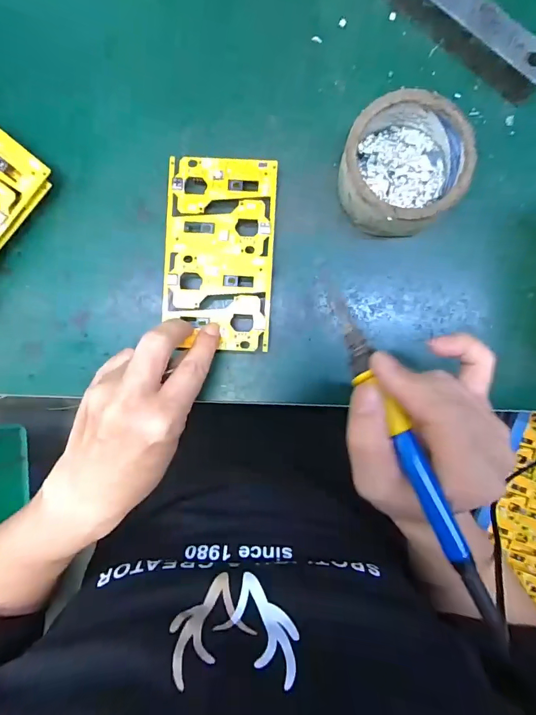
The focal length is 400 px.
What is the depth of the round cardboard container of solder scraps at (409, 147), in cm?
28.6
